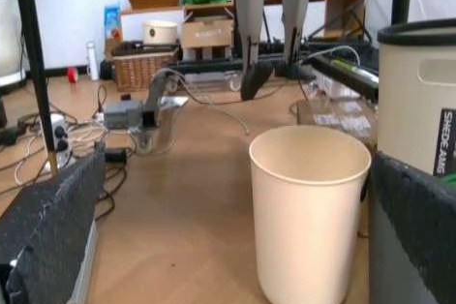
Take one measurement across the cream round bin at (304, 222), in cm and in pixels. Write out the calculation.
Real size ≈ 18.4 cm
Opposite edges: (255, 222), (357, 222)
Size in the image = 357 − 255 = 102 px
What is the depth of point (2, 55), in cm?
221.0
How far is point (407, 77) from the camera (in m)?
0.43
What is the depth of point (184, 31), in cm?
203.0
